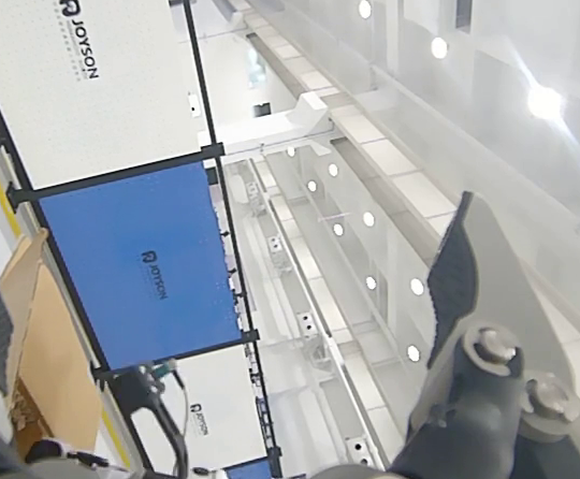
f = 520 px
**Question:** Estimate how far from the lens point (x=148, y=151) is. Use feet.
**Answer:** 9.3 feet

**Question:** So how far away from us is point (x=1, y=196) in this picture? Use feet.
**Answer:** 8.6 feet

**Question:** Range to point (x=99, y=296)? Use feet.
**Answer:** 10.8 feet

